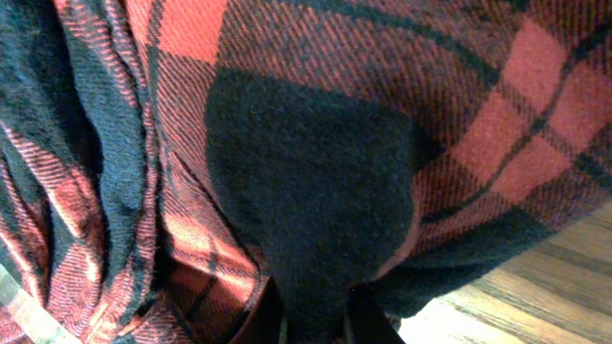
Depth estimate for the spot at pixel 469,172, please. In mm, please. about 66 mm
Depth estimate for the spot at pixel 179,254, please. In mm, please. about 96 mm
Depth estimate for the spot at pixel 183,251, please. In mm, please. about 95 mm
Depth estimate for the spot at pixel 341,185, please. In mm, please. about 68 mm
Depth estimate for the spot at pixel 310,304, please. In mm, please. about 72 mm
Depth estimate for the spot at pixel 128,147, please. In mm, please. about 82 mm
